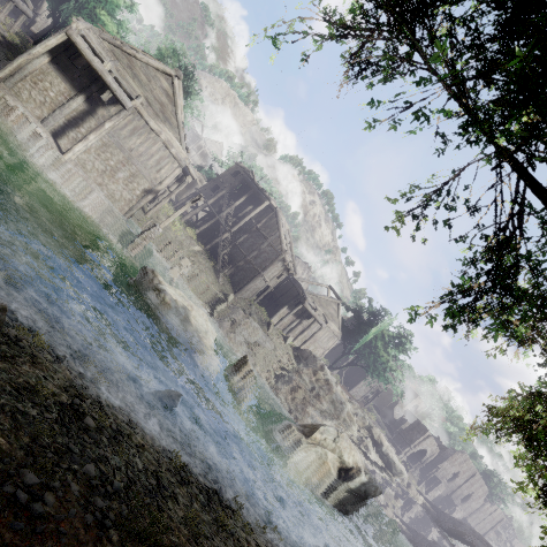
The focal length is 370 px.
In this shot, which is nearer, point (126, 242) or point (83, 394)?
point (83, 394)

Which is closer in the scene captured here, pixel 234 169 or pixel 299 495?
pixel 299 495

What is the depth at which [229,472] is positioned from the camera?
11879 millimetres

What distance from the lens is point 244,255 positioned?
39.0 metres

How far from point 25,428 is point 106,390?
372 cm

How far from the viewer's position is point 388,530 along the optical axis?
87.7ft

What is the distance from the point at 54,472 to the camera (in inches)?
178

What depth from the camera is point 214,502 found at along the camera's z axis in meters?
8.62

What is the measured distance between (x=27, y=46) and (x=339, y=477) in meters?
39.8

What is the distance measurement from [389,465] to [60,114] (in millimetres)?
48641

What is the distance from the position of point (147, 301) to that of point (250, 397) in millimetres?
8161

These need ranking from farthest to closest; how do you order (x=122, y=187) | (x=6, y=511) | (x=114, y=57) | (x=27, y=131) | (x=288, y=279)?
(x=288, y=279)
(x=122, y=187)
(x=114, y=57)
(x=27, y=131)
(x=6, y=511)

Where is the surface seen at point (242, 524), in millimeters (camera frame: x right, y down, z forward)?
(-789, 6186, 9068)

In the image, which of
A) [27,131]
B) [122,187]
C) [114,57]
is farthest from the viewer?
[122,187]

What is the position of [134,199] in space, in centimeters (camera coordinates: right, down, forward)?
(-969, -511, 2498)

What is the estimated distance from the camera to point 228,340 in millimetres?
28821

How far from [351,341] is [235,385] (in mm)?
34593

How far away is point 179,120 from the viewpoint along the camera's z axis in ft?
78.7

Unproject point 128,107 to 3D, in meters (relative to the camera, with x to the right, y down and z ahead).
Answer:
(-8.44, -9.61, 20.88)

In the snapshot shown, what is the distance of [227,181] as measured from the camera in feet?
134

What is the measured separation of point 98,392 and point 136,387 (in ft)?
8.58

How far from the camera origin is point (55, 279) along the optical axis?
12067 millimetres

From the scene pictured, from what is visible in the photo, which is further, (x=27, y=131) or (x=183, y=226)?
(x=183, y=226)
